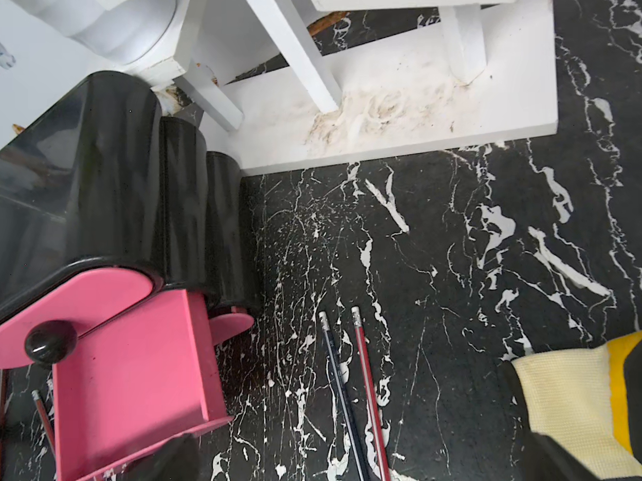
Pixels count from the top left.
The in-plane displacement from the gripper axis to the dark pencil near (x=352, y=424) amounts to 0.009 m left and 0.167 m down.
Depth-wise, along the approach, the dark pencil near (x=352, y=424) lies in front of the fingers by 0.145 m.
